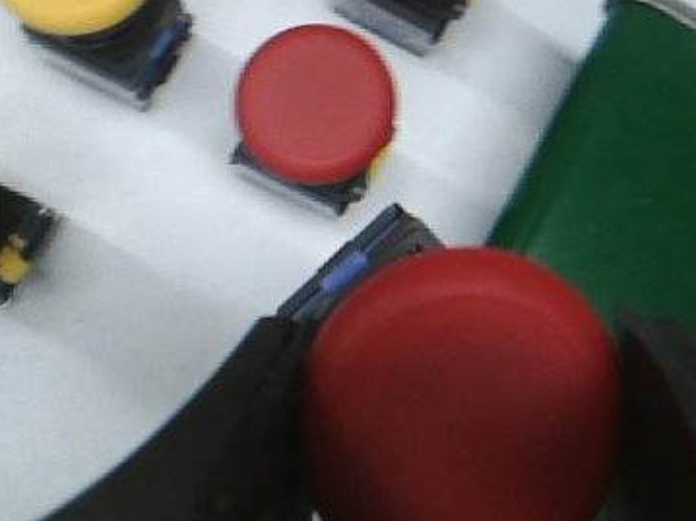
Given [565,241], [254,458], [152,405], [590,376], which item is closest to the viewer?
[254,458]

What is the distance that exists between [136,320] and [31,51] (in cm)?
8.7

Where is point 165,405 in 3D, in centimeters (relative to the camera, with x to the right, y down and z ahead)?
(-5.2, 4.1, 29.2)

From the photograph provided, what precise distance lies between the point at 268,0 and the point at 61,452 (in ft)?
0.48

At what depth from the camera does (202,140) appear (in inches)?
11.72

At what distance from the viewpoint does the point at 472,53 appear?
12.07 inches

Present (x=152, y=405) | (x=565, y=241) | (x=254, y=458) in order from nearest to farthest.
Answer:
(x=254, y=458) < (x=565, y=241) < (x=152, y=405)

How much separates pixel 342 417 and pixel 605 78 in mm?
163

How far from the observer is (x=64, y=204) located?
0.962 ft

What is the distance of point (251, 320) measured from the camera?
11.63 inches

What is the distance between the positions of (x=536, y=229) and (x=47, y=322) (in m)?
0.14

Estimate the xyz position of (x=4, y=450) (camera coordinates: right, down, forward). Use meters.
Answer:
(-0.094, 0.052, 0.287)

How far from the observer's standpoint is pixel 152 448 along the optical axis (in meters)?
0.09

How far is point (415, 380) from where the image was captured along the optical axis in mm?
104

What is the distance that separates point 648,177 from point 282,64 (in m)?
0.10

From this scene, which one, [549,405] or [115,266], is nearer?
[549,405]

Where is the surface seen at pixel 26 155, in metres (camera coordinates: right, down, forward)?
(-0.094, -0.031, 0.293)

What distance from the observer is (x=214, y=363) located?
294mm

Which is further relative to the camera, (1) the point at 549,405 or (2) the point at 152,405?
(2) the point at 152,405

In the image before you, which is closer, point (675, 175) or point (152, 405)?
point (675, 175)

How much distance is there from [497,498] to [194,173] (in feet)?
0.69

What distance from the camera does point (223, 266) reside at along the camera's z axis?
0.970 ft

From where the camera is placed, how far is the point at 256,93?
0.22 m
